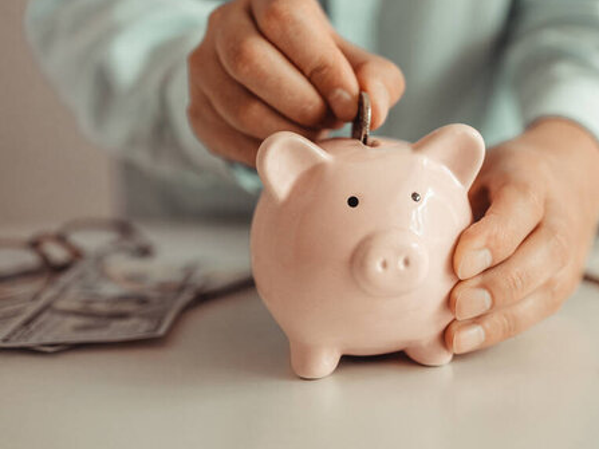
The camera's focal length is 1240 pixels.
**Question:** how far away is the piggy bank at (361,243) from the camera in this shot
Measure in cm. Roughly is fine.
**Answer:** 41 centimetres

